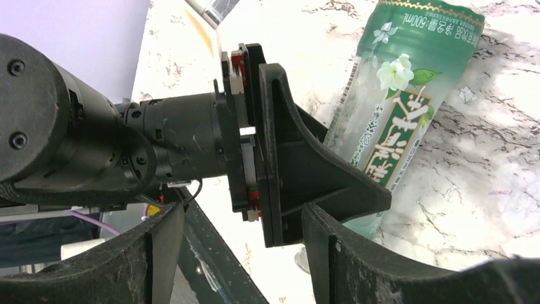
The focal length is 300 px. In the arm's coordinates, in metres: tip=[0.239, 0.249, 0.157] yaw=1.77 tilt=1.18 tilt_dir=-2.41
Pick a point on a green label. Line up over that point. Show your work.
Green label: pixel (410, 108)
Going straight down, the gripper lands at: (284, 204)
Offset right in the picture ≈ 0.049 m
Offset up in the picture ≈ 0.052 m
Picture right, in the arm's axes = (cos(yaw), sin(yaw)) = (cos(1.77), sin(1.77)) = (-0.198, 0.980)
Picture up, in the arm's axes = (-sin(yaw), cos(yaw)) = (-0.980, -0.198)
Move = offset right · picture right + offset up · picture up = 0.049 · (-0.198, 0.980) + 0.052 · (-0.980, -0.198) = (-0.061, 0.038) m
New position = tip + move = (0.239, 0.249) + (-0.061, 0.038) = (0.178, 0.287) m
Distance to move = √((-0.061)² + 0.038²) = 0.072 m
Lined up before moving (within 0.02 m)? 0.072 ≥ 0.02, so no
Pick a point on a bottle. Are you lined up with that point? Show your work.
Bottle: pixel (420, 36)
Going straight down, the gripper lands at: (284, 204)
Offset right in the picture ≈ 0.060 m
Offset up in the picture ≈ 0.085 m
Picture right, in the arm's axes = (cos(yaw), sin(yaw)) = (cos(1.77), sin(1.77)) = (-0.198, 0.980)
Picture up, in the arm's axes = (-sin(yaw), cos(yaw)) = (-0.980, -0.198)
Move = offset right · picture right + offset up · picture up = 0.060 · (-0.198, 0.980) + 0.085 · (-0.980, -0.198) = (-0.095, 0.042) m
New position = tip + move = (0.239, 0.249) + (-0.095, 0.042) = (0.144, 0.291) m
Distance to move = √((-0.095)² + 0.042²) = 0.104 m
Lined up (within 0.02 m)? 0.104 ≥ 0.02, so no
